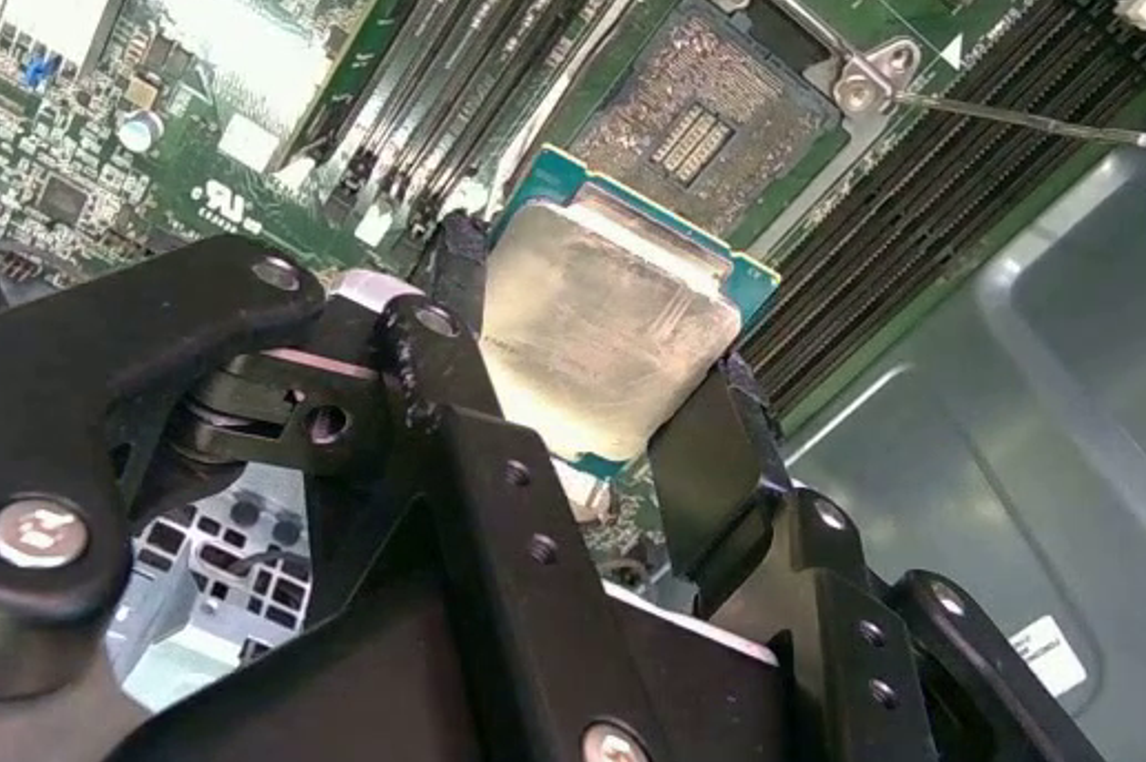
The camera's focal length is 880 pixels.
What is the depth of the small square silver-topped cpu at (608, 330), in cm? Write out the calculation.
Actual size ~ 4.2 cm
Edges: (485, 259), (698, 382)
Size in pixels = sqrt((698 - 485)**2 + (382 - 259)**2) = 246 px
Depth = focal length * actual size / size in pixels = 880 * 4.2 / 246 = 15.0 cm
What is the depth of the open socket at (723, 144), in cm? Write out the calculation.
Actual size ~ 7.6 cm
Edges: (589, 26), (804, 215)
Size in pixels = sqrt((804 - 589)**2 + (215 - 26)**2) = 286 px
Depth = focal length * actual size / size in pixels = 880 * 7.6 / 286 = 23.4 cm
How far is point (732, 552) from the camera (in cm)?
12.4
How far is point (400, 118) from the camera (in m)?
0.225
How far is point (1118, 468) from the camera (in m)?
0.187
